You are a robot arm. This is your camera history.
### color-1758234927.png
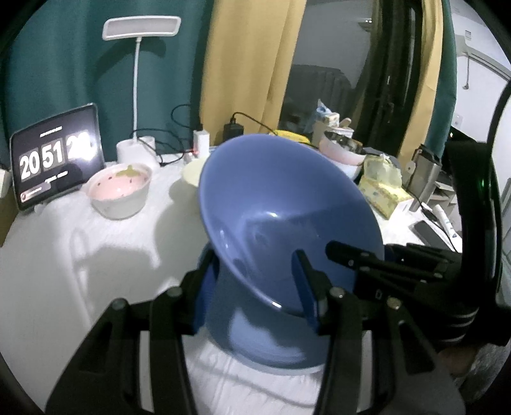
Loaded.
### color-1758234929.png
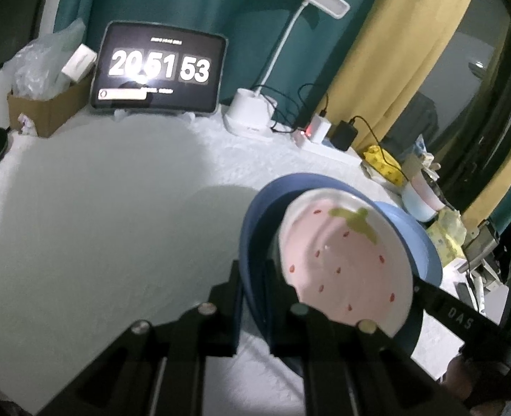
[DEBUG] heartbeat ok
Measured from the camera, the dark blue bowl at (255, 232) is 132 mm away.
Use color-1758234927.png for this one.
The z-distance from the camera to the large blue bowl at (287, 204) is 222 mm.
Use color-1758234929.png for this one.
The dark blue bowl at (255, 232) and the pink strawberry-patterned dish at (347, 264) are 104 mm apart.
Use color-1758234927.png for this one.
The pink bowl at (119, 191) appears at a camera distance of 299 mm.
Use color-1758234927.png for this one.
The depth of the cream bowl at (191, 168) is 305 mm.
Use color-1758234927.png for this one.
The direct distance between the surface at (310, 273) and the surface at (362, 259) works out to 53 mm.
